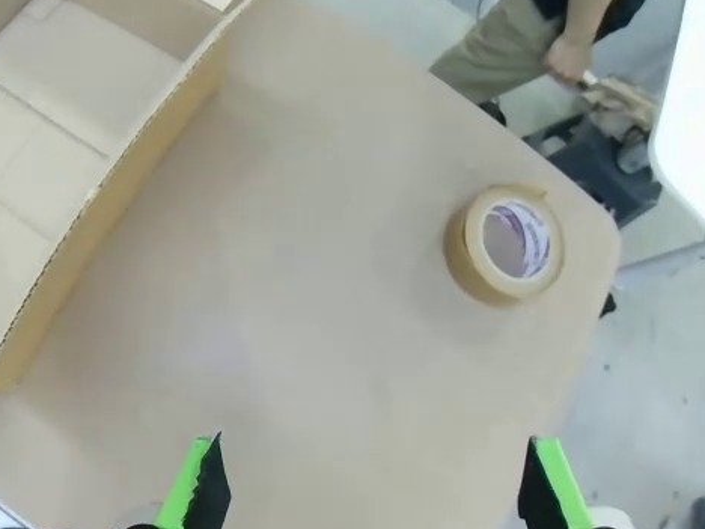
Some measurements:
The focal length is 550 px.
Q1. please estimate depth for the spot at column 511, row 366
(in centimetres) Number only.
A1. 53

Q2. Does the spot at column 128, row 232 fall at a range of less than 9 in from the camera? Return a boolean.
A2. false

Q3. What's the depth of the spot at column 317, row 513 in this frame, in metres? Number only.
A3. 0.45

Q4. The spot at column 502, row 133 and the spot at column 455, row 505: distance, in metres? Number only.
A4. 0.40

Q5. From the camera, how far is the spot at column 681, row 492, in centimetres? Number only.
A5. 165

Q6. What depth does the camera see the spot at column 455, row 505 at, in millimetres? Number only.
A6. 485

